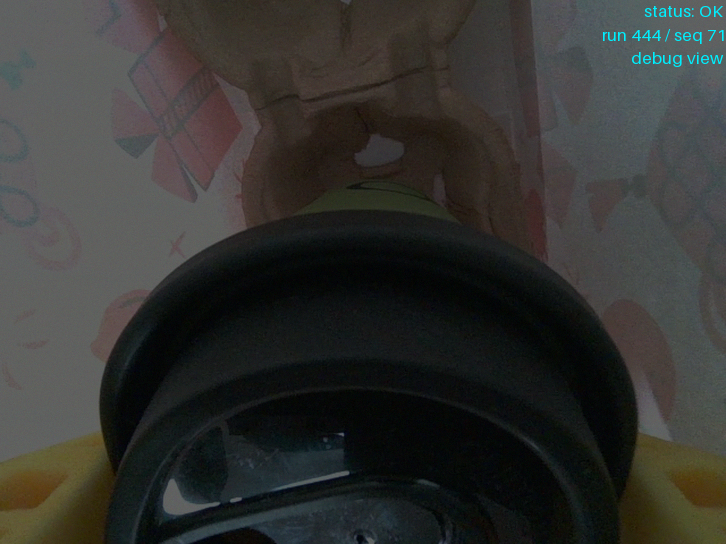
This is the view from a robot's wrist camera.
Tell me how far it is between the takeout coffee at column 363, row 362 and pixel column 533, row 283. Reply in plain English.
Somewhere around 1.1 inches.
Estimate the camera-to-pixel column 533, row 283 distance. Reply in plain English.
The depth is 2.5 inches.
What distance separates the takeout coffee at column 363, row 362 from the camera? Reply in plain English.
2.1 inches.
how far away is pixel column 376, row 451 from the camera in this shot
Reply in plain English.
2.6 inches from the camera.
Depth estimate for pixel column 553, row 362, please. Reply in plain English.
Somewhere near 2.7 inches.
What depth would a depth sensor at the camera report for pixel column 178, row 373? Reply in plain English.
Looks like 2.5 inches.
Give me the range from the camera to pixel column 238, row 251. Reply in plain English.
I'd estimate 2.5 inches.
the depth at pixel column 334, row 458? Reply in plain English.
2.6 inches, roughly.
